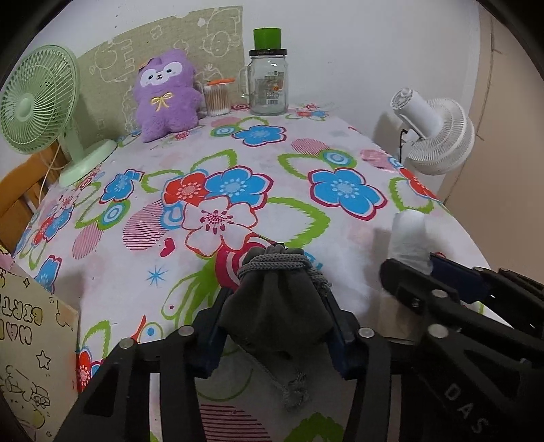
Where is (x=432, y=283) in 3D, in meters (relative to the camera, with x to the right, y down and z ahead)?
(0.074, 0.022, 0.076)

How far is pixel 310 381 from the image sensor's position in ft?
0.31

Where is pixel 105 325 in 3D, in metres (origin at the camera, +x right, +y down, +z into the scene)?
(-0.127, 0.066, 0.109)

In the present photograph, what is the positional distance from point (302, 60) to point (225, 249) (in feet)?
1.74

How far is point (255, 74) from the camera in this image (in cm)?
30.2

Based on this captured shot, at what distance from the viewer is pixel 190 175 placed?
0.734ft

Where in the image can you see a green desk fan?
(37, 105)

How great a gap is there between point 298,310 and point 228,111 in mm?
446

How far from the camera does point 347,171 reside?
222 mm

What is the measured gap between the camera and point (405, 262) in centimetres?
10.9

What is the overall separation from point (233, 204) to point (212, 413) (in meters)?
0.16

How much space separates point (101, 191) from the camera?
0.730 ft

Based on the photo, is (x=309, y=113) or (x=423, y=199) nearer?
(x=423, y=199)

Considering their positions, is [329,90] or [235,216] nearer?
[235,216]

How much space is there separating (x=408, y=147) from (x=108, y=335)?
744 mm

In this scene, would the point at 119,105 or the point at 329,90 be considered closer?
the point at 119,105

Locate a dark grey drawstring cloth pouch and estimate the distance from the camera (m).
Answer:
[272, 306], 0.090 m

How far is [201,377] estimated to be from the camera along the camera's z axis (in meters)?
0.06

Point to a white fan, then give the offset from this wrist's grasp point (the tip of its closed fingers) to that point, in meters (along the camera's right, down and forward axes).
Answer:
[439,136], offset (0.476, -0.327, 0.278)

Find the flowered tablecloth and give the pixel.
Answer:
[340, 221]

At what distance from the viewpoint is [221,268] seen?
0.470ft

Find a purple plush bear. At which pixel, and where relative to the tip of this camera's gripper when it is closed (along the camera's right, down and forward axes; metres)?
[167,99], offset (-0.195, -0.288, 0.153)
